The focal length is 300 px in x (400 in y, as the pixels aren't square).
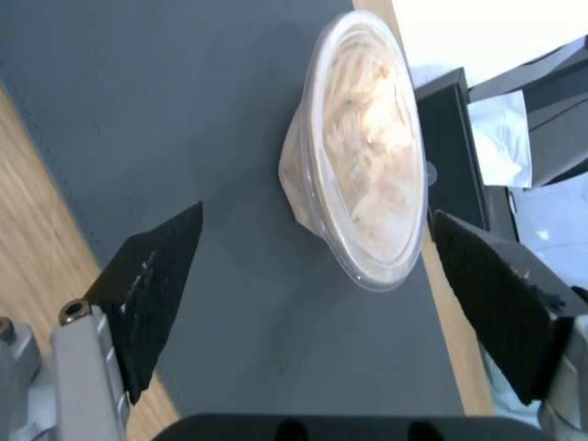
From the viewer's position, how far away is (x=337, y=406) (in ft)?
0.815

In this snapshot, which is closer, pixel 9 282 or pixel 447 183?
pixel 9 282

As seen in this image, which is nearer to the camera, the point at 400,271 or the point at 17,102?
the point at 17,102

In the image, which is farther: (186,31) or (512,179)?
(512,179)

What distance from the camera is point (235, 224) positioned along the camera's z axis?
0.194m

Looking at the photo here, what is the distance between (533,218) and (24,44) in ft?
9.793

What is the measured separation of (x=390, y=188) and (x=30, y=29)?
255mm

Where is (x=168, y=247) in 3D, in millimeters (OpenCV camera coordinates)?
(-42, 6, 99)

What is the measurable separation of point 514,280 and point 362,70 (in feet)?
0.692

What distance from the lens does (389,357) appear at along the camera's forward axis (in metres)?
0.332

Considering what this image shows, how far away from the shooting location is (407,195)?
27.3 centimetres

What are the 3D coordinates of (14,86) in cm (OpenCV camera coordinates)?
(-11.3, -4.2, 11.9)

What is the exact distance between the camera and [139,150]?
15.3 centimetres

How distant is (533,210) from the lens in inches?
91.16

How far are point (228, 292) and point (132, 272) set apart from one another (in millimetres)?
101

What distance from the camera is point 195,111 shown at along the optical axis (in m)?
0.182

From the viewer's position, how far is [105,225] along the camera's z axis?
0.449 ft

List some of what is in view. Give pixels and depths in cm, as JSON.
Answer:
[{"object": "bowl", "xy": [361, 153], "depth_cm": 28.3}]
